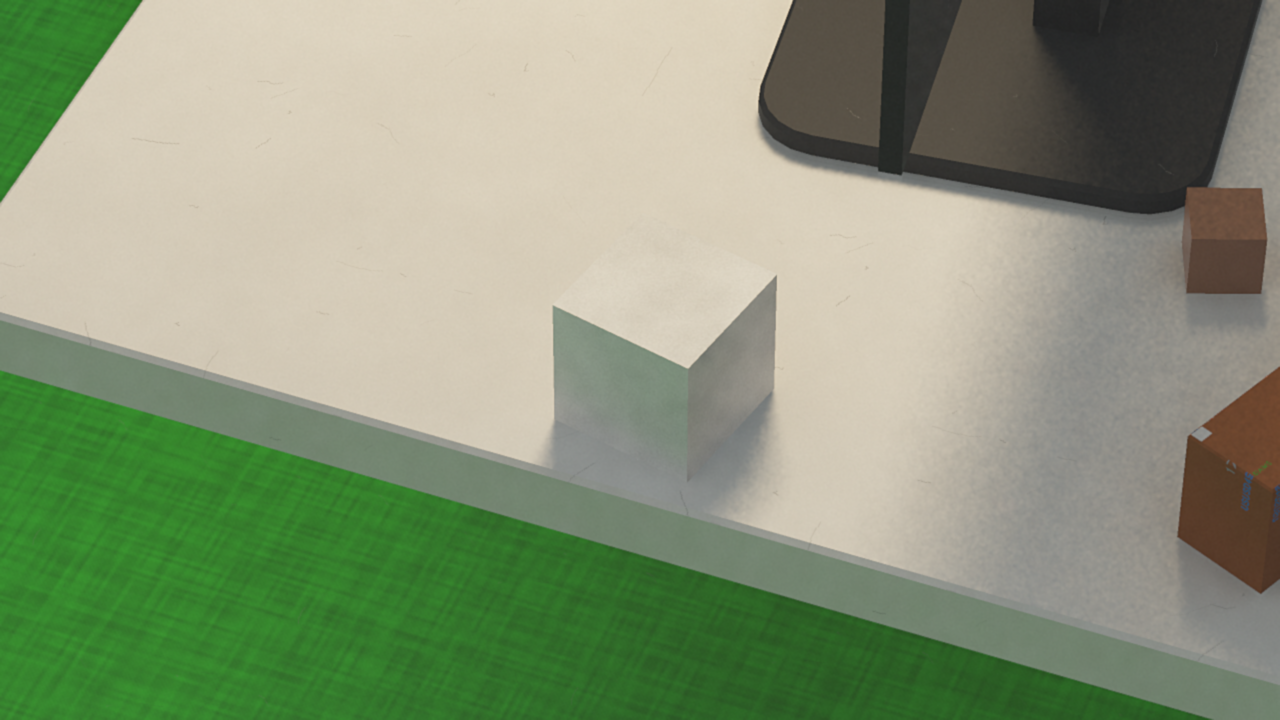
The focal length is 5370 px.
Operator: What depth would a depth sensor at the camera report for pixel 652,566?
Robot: 3.05 meters.
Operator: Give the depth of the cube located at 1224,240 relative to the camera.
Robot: 1.90 meters.
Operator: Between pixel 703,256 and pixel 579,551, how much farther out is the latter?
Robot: 1.21 meters.
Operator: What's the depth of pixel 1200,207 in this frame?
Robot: 1.91 meters.
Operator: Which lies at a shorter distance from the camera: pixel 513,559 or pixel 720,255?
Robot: Pixel 720,255.
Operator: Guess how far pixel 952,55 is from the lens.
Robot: 1.99 meters.
